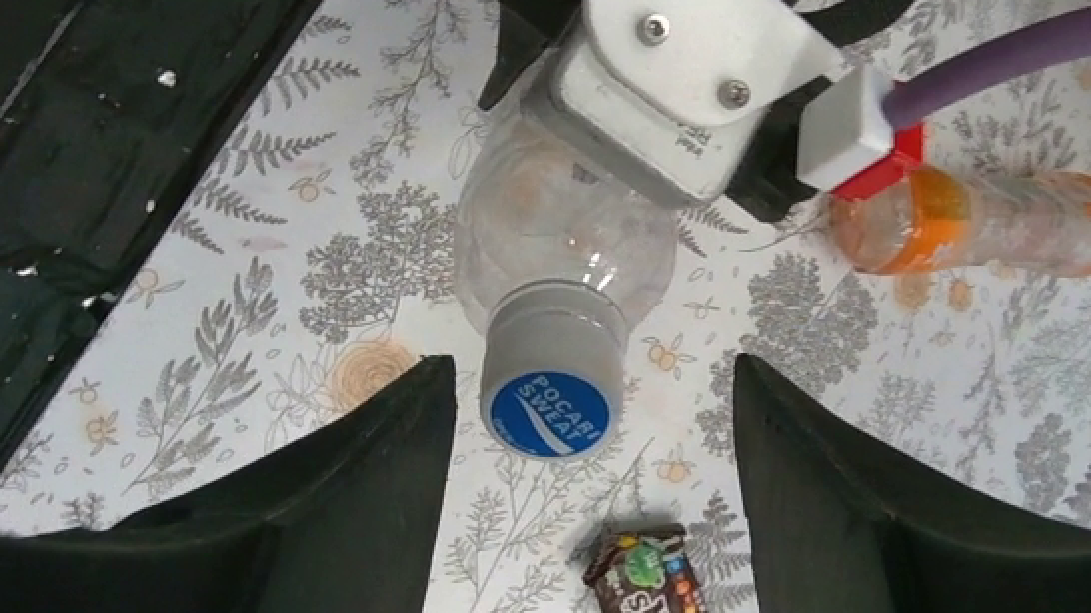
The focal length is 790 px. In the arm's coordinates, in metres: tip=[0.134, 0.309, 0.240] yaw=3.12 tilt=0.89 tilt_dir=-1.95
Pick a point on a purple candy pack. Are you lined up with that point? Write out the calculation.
Purple candy pack: at (642, 576)
Spot straight below the gripper: (583, 370)
Gap right in the image ≈ 0.111 m
Gap up in the image ≈ -0.148 m
Image right, in the arm's axes = (cos(yaw), sin(yaw)) = (cos(3.12), sin(3.12)) = (-1.000, 0.022)
Image up, in the arm's axes = (-sin(yaw), cos(yaw)) = (-0.022, -1.000)
Move = gap right · image right + gap up · image up = 0.111 · (-1.000, 0.022) + (-0.148) · (-0.022, -1.000) = (-0.108, 0.150) m
Goal = tip + move = (0.134, 0.309) + (-0.108, 0.150) = (0.026, 0.459) m
Distance to move = √((-0.108)² + 0.150²) = 0.185 m
Lined up (within 0.02 m)? 0.185 ≥ 0.02, so no
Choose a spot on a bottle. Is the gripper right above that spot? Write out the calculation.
Bottle: at (1060, 224)
Spot straight below the gripper: (583, 370)
Gap right in the image ≈ 0.328 m
Gap up in the image ≈ 0.029 m
Image right, in the arm's axes = (cos(yaw), sin(yaw)) = (cos(3.12), sin(3.12)) = (-1.000, 0.022)
Image up, in the arm's axes = (-sin(yaw), cos(yaw)) = (-0.022, -1.000)
Move = gap right · image right + gap up · image up = 0.328 · (-1.000, 0.022) + 0.029 · (-0.022, -1.000) = (-0.329, -0.022) m
Goal = tip + move = (0.134, 0.309) + (-0.329, -0.022) = (-0.195, 0.287) m
Distance to move = √((-0.329)² + (-0.022)²) = 0.330 m
Lined up (within 0.02 m)? 0.330 ≥ 0.02, so no
